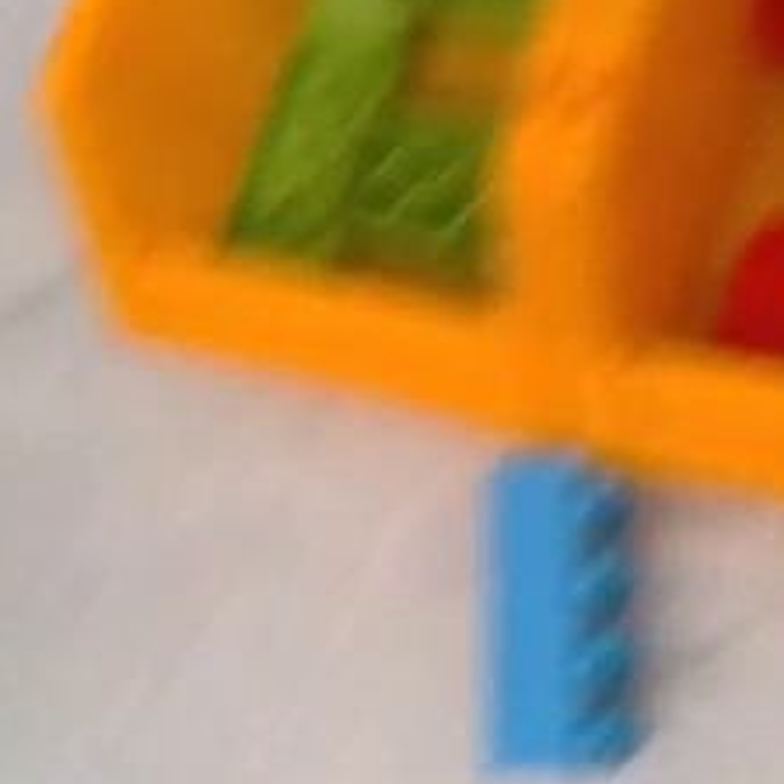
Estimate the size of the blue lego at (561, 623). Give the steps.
True size ≈ 6.1 cm
Edges: (561, 456), (561, 768)
Size in pixels = 768 - 456 = 312 px
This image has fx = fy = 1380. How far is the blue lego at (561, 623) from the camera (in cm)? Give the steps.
Depth = focal length × true size / size in pixels = 1380 × 6.1 / 312 = 27.0 cm
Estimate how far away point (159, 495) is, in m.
0.352
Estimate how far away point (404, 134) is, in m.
0.324
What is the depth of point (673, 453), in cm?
26.9
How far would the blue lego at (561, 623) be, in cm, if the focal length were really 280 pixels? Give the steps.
Depth = focal length × true size / size in pixels = 280 × 6.1 / 312 = 5.5 cm
